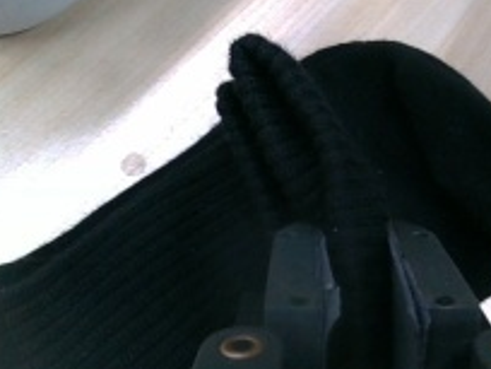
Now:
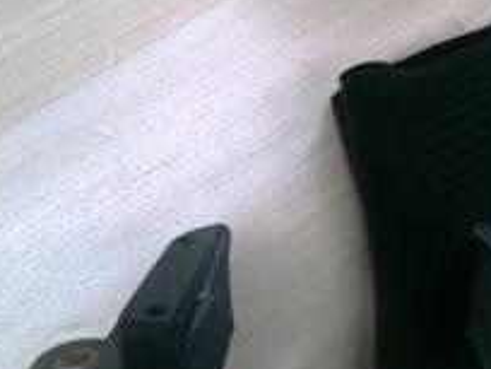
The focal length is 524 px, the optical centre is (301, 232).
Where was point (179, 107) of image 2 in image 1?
out of view
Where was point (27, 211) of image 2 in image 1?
out of view
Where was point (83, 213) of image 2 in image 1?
out of view
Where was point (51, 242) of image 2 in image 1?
out of view
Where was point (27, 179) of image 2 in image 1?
out of view
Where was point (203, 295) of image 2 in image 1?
on the gripper
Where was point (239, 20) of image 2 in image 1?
out of view
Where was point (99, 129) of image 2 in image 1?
out of view
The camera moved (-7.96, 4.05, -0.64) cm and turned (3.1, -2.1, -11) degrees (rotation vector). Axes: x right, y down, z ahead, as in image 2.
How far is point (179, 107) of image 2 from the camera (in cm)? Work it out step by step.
In image 1: out of view, so can't triangulate
Depth ≈ 12.4 cm
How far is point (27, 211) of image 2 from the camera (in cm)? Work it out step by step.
In image 1: out of view, so can't triangulate
Depth ≈ 11.1 cm
